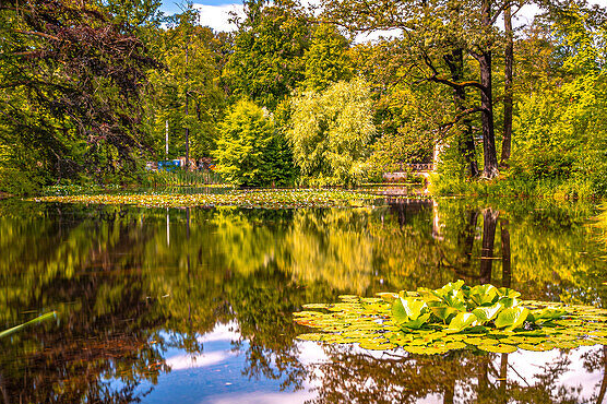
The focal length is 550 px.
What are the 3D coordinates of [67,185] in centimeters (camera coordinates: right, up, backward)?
(-1236, 87, -2767)

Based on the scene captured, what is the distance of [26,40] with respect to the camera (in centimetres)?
2032

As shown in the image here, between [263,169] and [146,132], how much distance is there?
10613 millimetres

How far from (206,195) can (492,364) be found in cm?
2150

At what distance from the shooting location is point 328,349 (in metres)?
4.62

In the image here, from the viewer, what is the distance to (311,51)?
144ft

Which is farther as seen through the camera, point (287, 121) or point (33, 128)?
point (287, 121)

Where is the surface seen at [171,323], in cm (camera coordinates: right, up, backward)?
(-132, -121, -532)

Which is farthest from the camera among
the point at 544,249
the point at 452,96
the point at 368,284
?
the point at 452,96

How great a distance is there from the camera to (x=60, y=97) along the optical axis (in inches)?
796

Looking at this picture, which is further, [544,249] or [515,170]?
[515,170]

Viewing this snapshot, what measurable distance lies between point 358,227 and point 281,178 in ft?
70.2

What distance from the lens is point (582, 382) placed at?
3.92 m

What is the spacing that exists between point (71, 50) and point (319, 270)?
16.1 metres

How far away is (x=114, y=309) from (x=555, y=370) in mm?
4183

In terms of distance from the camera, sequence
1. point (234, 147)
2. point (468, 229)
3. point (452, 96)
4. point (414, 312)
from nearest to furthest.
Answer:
1. point (414, 312)
2. point (468, 229)
3. point (452, 96)
4. point (234, 147)

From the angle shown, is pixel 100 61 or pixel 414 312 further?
pixel 100 61

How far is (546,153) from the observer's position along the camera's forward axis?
2055 cm

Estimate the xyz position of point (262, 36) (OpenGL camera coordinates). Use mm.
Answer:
(-3585, 13922, -46436)

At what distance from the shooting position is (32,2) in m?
20.6

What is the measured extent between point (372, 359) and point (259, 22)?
1832 inches

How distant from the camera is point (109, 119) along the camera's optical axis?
812 inches

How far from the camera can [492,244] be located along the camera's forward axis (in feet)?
33.6
